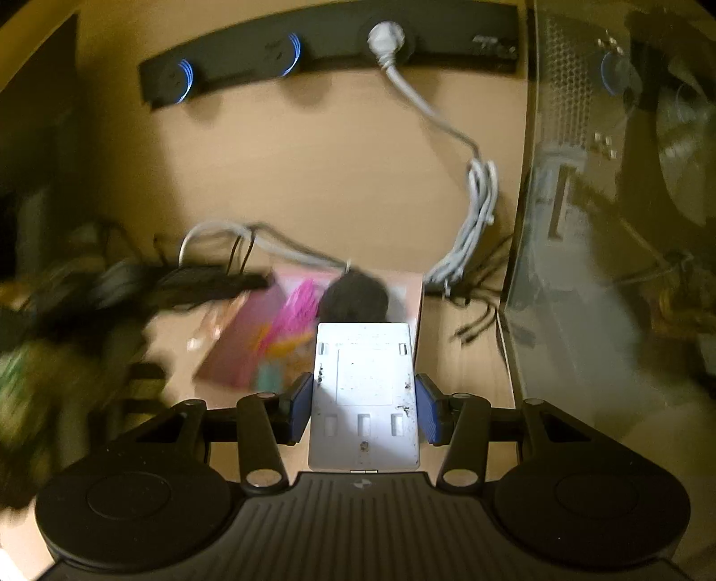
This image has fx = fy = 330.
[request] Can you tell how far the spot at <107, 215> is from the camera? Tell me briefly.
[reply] About 18.7 inches.
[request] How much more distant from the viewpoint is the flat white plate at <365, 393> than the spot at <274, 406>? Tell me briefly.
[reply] Depth difference is 1.3 inches.
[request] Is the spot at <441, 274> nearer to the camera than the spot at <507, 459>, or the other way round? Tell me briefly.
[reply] I'd say the spot at <507, 459>.
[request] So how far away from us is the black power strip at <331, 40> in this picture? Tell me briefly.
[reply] Its depth is about 10.7 inches.
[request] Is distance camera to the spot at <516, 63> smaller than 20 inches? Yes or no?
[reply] Yes.
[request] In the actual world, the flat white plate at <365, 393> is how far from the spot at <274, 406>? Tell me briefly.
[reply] Around 1.7 inches.
